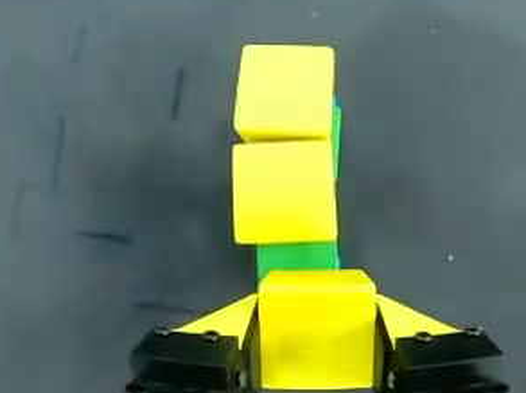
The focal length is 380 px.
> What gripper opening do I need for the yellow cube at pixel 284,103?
3.0 centimetres.
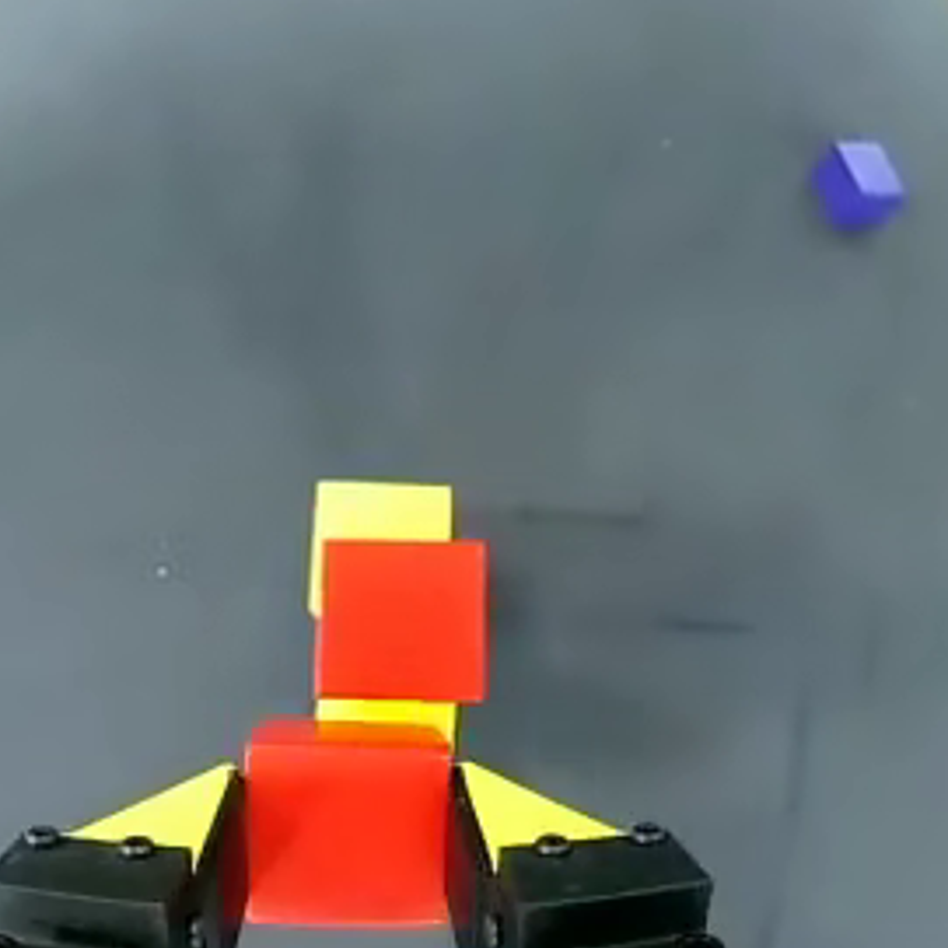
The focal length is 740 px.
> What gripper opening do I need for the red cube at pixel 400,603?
3.0 centimetres.
